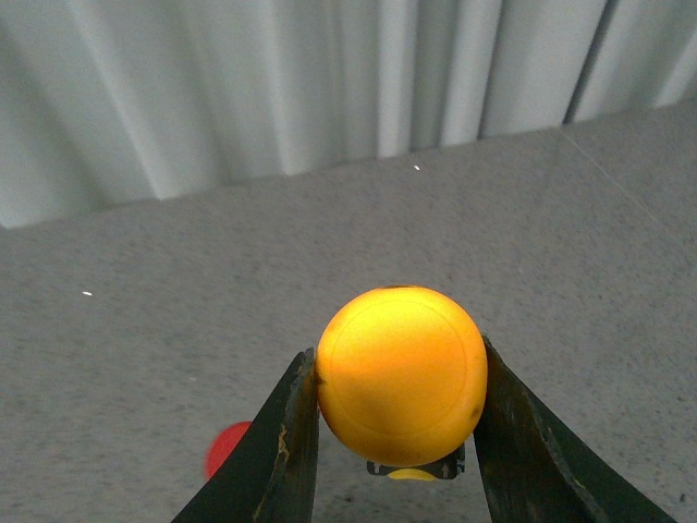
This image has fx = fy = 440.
Prompt: Ranking point [642, 58] and point [656, 377] by distance from the camera, which comes out farther?
Response: point [642, 58]

Prompt: distance from camera to point [236, 371] in cm?
Response: 33.3cm

Prompt: Compute the depth of point [359, 175] in camera coordinates. Measure in cm.
Response: 51.1cm

Prompt: Which has more distance from the camera: point [413, 444] or point [363, 203]?
Response: point [363, 203]

Prompt: If I'm looking through this camera, how far away is point [451, 343] in cm?
Response: 8.8cm

